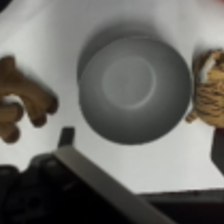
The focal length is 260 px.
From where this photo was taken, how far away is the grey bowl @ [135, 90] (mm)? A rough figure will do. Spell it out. four hundred forty-six millimetres
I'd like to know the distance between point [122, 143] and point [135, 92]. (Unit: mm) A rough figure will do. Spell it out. ninety-one millimetres
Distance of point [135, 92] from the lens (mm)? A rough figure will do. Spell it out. four hundred forty-seven millimetres
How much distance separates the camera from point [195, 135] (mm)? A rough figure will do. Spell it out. five hundred two millimetres
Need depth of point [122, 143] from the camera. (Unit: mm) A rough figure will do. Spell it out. four hundred twenty-five millimetres
